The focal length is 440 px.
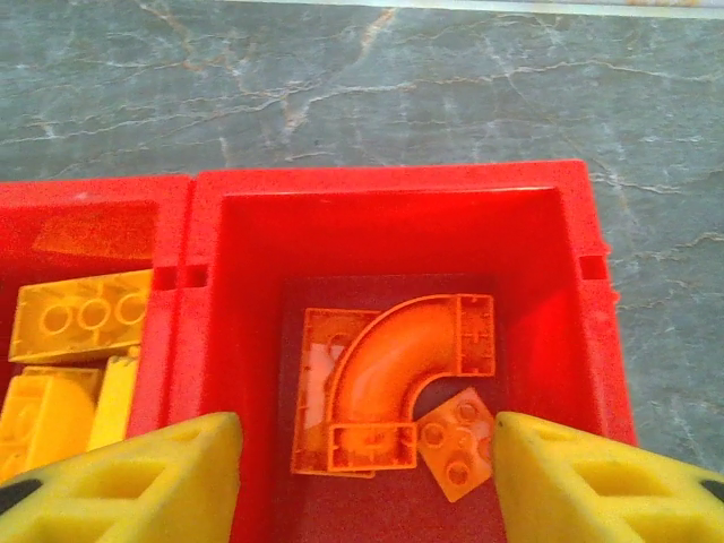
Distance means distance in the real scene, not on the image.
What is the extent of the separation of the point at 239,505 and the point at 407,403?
0.215ft

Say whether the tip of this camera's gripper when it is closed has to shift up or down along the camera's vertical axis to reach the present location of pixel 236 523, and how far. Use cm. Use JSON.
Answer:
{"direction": "down", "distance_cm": 4.3}

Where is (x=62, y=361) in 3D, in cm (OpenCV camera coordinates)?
(-12.5, 3.9, 18.0)

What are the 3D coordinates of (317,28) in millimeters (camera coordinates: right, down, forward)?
(-29, -141, 258)

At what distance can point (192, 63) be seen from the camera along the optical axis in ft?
0.835

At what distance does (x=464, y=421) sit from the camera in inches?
6.75

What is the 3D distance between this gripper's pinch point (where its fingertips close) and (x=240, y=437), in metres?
0.028

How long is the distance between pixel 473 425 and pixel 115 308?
0.151 m

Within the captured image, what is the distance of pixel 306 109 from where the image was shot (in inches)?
9.42

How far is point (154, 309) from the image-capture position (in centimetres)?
12.4

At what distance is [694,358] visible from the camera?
18.7cm

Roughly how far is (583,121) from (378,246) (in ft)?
0.467

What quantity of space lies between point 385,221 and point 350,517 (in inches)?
4.60

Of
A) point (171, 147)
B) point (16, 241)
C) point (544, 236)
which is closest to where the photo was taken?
point (544, 236)

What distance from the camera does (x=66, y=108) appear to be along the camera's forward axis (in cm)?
24.9

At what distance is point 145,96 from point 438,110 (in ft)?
0.540

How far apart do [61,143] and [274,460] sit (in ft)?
0.677

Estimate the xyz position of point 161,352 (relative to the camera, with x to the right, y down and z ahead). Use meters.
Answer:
(-0.056, 0.023, 0.119)

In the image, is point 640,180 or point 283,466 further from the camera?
point 640,180

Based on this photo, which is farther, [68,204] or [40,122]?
[40,122]

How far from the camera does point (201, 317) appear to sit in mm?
121

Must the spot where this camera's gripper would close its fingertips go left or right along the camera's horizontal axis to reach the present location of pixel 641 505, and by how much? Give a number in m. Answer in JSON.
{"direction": "right", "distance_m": 0.036}

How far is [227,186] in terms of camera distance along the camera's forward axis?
0.134 metres

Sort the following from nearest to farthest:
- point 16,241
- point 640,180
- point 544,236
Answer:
point 544,236 → point 16,241 → point 640,180

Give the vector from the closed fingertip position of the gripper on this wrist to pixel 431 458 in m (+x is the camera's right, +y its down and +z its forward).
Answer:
(0.025, 0.038, 0.077)

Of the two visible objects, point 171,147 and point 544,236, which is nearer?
point 544,236

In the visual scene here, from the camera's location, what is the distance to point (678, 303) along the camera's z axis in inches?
7.66
